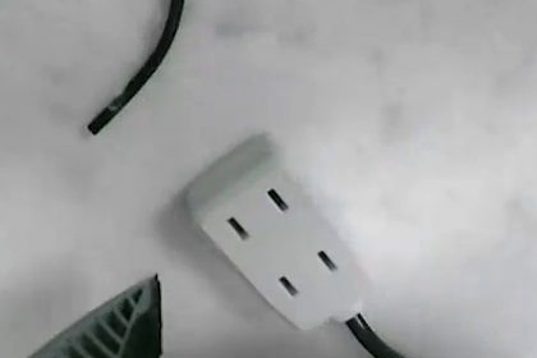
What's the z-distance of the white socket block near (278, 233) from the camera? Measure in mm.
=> 162 mm
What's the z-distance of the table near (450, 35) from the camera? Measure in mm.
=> 141 mm
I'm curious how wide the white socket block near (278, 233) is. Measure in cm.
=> 2.8 cm
